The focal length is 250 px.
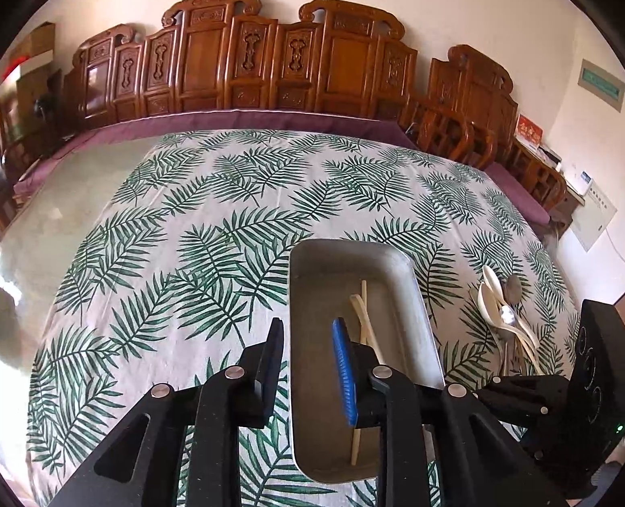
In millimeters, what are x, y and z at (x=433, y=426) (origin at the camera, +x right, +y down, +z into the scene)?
(41, 57, 61)

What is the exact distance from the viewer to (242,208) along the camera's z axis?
334mm

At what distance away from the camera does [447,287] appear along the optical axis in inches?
11.44

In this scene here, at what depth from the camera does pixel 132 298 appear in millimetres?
217

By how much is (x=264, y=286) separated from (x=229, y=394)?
191 mm

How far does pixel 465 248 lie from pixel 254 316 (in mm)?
336

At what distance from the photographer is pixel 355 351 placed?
0.303 ft

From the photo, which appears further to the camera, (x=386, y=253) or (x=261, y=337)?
(x=386, y=253)

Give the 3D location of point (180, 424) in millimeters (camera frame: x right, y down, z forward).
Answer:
(-44, 56, 59)

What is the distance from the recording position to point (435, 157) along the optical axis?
1.982 feet

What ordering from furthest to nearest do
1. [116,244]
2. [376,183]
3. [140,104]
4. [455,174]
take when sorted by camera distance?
1. [140,104]
2. [455,174]
3. [376,183]
4. [116,244]

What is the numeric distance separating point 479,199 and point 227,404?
24.74 inches

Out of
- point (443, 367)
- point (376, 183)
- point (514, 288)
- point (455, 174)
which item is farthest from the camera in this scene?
point (455, 174)

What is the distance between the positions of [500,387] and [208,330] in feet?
0.838

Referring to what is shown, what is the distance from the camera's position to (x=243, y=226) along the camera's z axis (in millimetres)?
311

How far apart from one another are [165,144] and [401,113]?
1.088 meters

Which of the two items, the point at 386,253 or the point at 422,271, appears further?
the point at 422,271

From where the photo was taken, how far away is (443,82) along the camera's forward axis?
953mm

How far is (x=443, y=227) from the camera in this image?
14.88 inches

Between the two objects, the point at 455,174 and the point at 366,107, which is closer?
the point at 455,174

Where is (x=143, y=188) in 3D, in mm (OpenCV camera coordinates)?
(-289, -114, 344)

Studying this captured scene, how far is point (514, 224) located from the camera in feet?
1.512

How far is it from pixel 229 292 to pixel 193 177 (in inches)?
9.64
